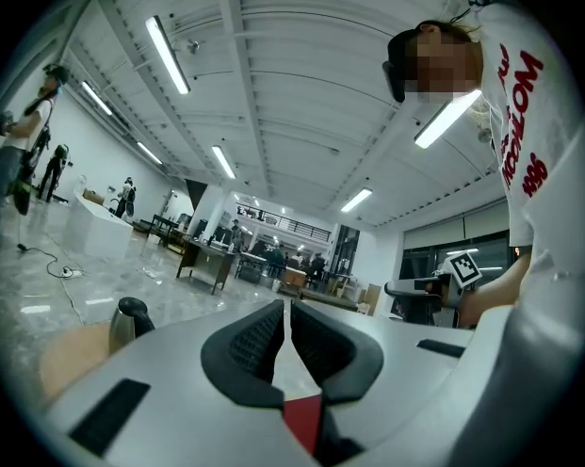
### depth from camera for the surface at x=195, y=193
~423.8 cm.

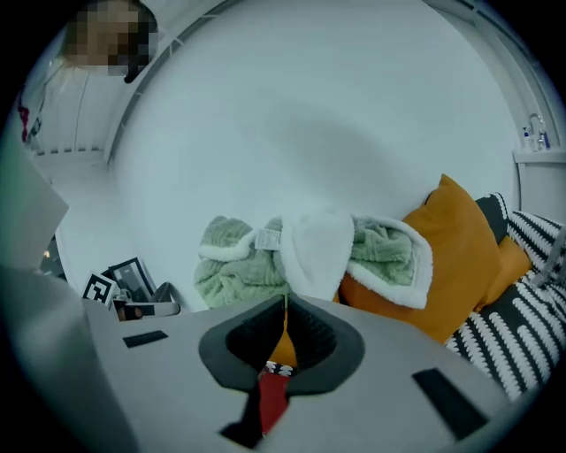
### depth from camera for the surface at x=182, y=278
~83.1 cm.

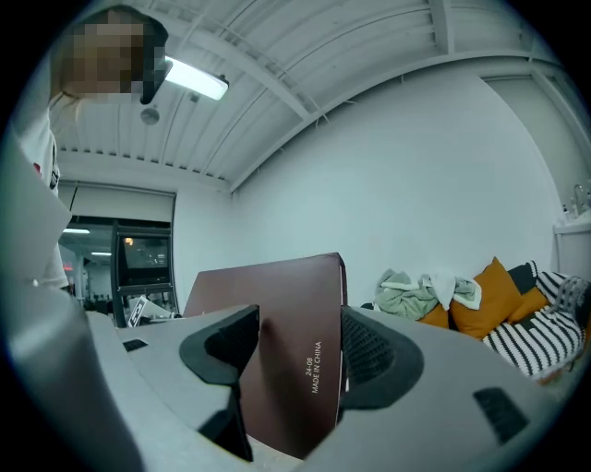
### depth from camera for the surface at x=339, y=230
~132.4 cm.

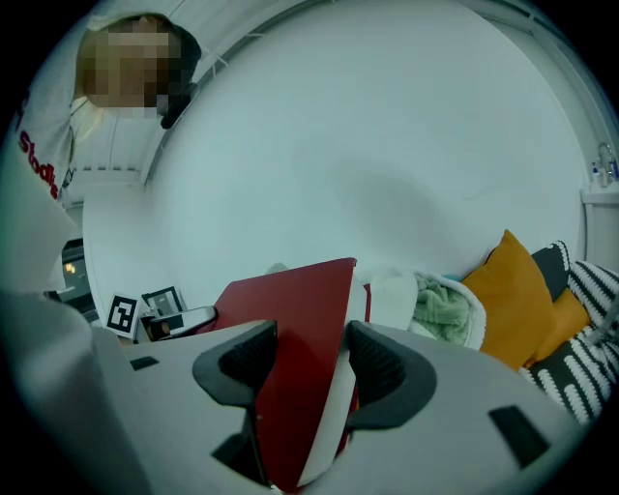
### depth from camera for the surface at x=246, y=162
~65.0 cm.

